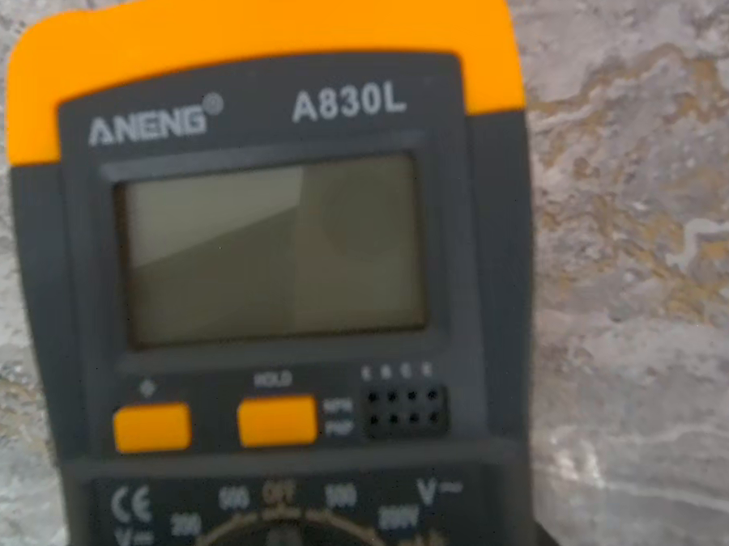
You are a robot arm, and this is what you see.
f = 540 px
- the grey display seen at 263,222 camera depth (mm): 72
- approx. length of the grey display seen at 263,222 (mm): 40
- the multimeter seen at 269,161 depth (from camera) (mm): 71
